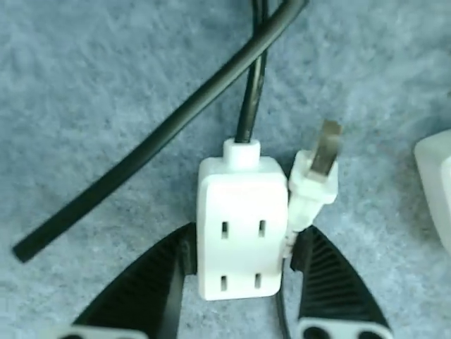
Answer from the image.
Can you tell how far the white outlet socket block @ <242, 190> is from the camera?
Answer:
3.9 in
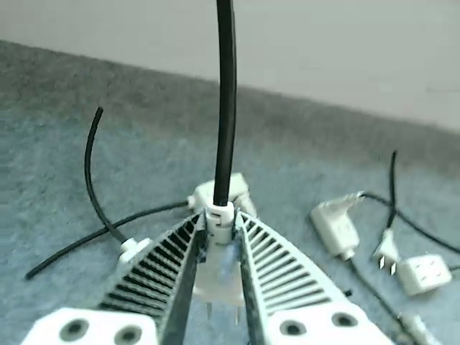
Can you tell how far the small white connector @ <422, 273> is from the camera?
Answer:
12.2 in
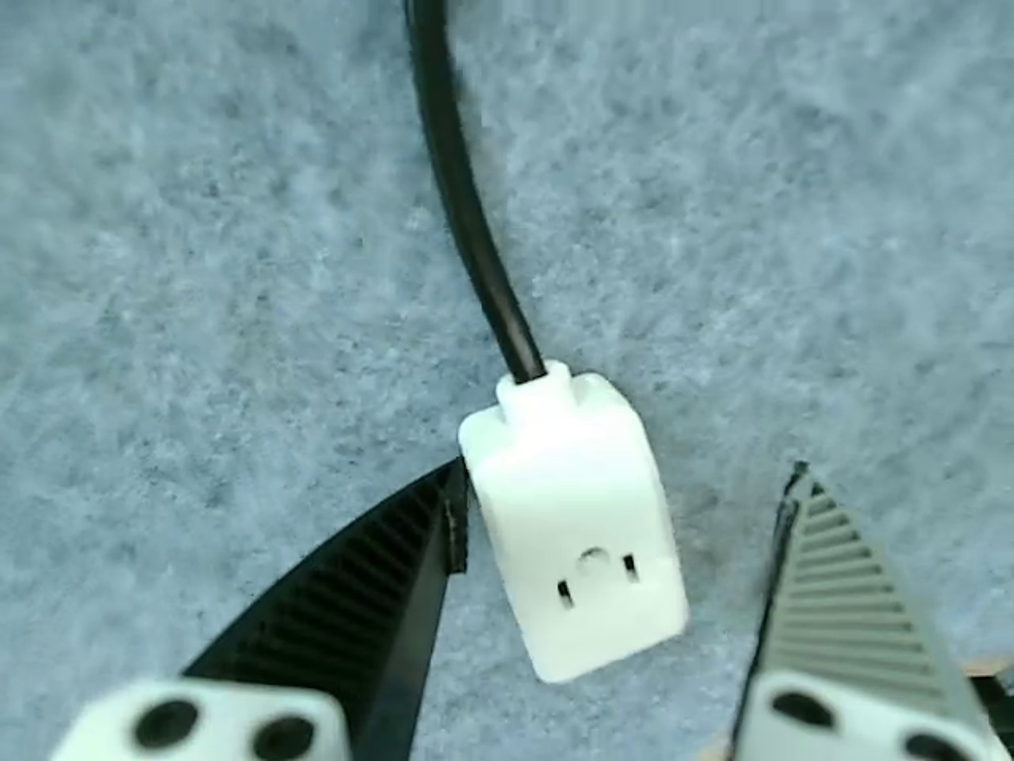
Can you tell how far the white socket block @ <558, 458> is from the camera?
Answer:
4.2 in
